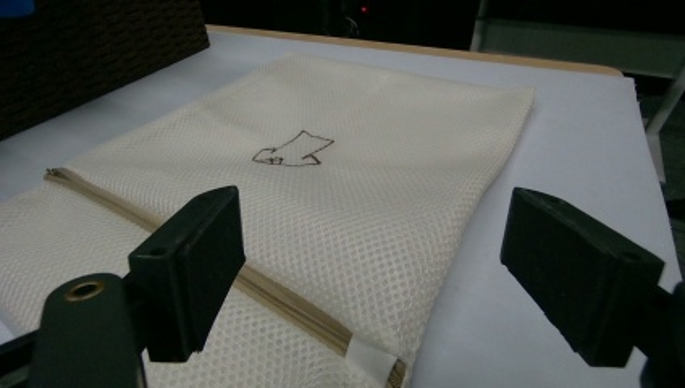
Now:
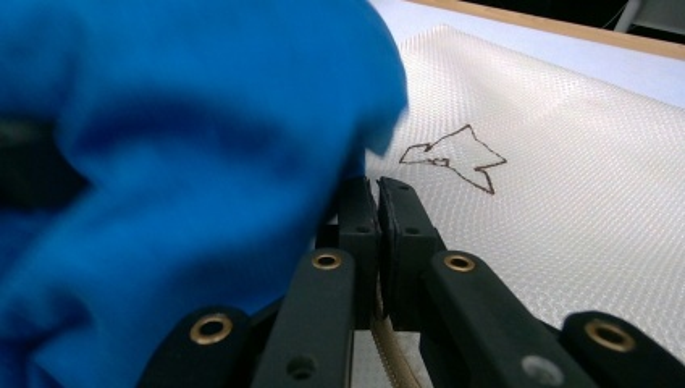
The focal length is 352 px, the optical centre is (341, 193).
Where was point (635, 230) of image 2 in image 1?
[417, 157]
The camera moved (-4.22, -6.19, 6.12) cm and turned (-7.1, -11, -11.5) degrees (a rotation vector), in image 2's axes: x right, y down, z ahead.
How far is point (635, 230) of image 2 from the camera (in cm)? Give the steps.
Same point in image 1: (417, 157)
Lens distortion: small
Corrected for the turn = (417, 157) rotated by (7.1, 11, 11.5) degrees = (505, 133)
Parallax in x = 505 − 635 = -130 px
Pixels from centre = 505 − 341 = 164 px
Depth = (focal length × move right − pixels from centre × move ahead) / parallax = (352 × (-4.22) − 164 × 6.12) / (-130) = (-1485.44 − 1003.68) / (-130) = -2489.12 / (-130) = 19.1 cm
